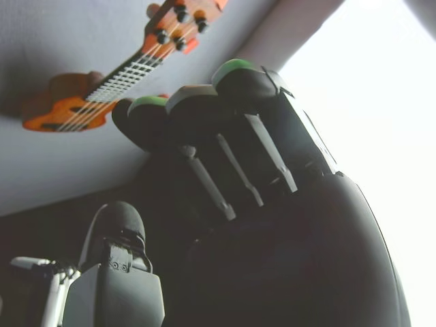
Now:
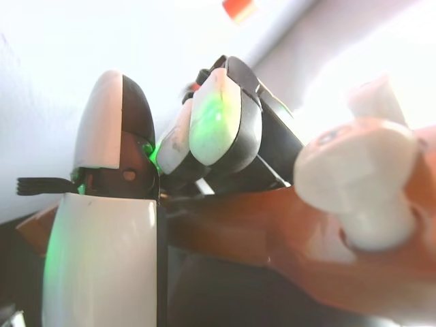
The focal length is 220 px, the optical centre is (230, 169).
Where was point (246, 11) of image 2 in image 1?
[189, 46]
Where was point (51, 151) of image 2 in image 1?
[36, 148]
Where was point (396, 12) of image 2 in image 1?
[292, 48]
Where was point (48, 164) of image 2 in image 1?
[30, 162]
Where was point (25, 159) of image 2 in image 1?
[13, 154]
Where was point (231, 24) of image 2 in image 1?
[181, 55]
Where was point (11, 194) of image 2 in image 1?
out of view
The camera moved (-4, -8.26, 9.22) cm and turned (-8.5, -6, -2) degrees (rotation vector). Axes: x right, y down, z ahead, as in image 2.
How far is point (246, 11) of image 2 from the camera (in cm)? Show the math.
In image 1: (189, 46)
Lens distortion: small
Corrected for the turn = (189, 46) rotated by (8.5, 6, 2) degrees = (215, 0)
Disparity in x = 215 − 246 = -31 px
Pixels from centre = 215 − 230 = -15 px
Depth = (focal length × move right − pixels from centre × move ahead) ÷ disparity = (220 × (-4) − (-15) × 9.22) ÷ (-31) = (-880 − (-138.3)) ÷ (-31) = -741.7 ÷ (-31) = 23.9 cm
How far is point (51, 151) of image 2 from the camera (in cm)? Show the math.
In image 1: (36, 148)
Lens distortion: small
Corrected for the turn = (36, 148) rotated by (8.5, 6, 2) degrees = (71, 111)
Disparity in y = 111 − 151 = -40 px
Pixels from centre = 111 − 169 = -58 px
Depth = (focal length × move down − pixels from centre × move ahead) ÷ disparity = (220 × (-8.26) − (-58) × 9.22) ÷ (-40) = (-1817.2 − (-534.76)) ÷ (-40) = -1282.44 ÷ (-40) = 32.1 cm
